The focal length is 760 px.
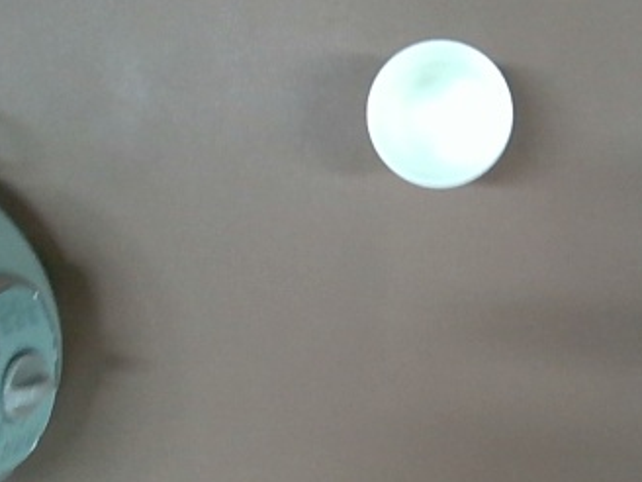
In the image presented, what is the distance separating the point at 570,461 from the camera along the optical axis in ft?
1.653

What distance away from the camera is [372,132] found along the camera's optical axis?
0.417 m

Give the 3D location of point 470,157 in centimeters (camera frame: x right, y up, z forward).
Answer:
(8.3, 4.6, 41.7)

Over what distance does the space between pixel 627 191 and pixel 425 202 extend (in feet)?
0.431

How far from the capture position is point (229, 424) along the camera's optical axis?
0.539 m

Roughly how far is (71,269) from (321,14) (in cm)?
24.0

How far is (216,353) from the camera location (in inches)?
20.97

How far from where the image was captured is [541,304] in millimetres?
492

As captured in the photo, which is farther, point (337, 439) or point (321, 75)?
point (337, 439)

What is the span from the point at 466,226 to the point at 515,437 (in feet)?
0.497

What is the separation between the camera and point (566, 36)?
0.466m

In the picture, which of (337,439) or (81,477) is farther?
(81,477)

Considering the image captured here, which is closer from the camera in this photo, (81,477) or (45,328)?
(45,328)

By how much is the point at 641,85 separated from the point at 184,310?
33.5 cm

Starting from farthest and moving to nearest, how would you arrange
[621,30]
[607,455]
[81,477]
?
1. [81,477]
2. [607,455]
3. [621,30]

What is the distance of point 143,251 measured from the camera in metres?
0.530

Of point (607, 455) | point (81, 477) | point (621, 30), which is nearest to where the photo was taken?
point (621, 30)

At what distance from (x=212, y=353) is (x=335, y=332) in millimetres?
87

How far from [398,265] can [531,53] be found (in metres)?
0.160

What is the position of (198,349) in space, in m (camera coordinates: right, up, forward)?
(-0.083, -0.075, 0.534)

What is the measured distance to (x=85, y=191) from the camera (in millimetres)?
530

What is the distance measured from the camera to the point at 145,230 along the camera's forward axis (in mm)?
528

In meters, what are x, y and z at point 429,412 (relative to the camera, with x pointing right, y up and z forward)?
(0.075, -0.118, 0.515)
